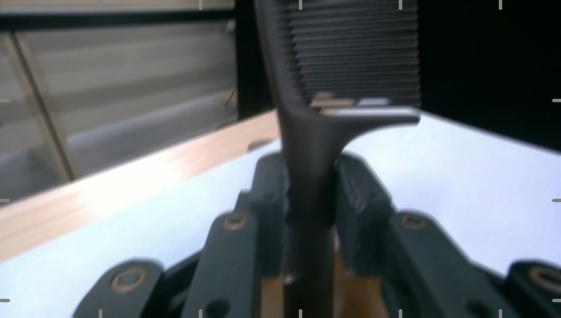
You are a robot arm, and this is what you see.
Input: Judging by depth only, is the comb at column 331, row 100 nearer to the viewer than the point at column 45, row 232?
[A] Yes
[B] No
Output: A
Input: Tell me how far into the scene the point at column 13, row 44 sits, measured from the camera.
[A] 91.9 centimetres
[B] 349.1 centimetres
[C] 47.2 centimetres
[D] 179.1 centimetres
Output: A
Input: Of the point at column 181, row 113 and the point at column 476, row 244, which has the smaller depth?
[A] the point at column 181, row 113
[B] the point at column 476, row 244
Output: B
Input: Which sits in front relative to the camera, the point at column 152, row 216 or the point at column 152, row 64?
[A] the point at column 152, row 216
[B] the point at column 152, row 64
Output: A
